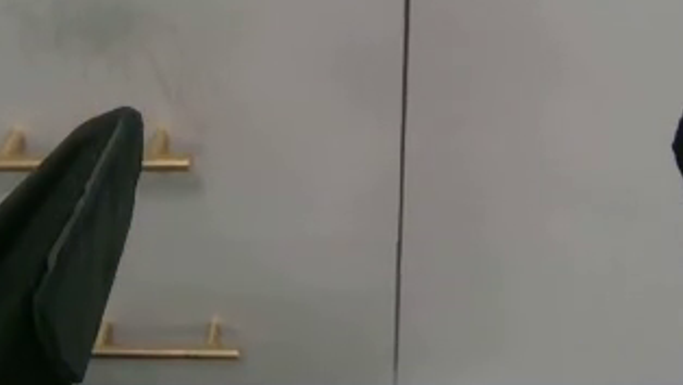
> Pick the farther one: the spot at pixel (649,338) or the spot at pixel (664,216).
the spot at pixel (649,338)
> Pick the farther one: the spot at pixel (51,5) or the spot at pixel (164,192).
the spot at pixel (164,192)
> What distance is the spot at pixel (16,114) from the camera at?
42.9 centimetres
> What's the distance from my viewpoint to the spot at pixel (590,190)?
46.6 centimetres
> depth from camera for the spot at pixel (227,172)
46.0 centimetres
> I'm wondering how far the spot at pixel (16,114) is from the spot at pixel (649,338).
52.0 centimetres
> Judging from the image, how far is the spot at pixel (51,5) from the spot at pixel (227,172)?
14.7 centimetres
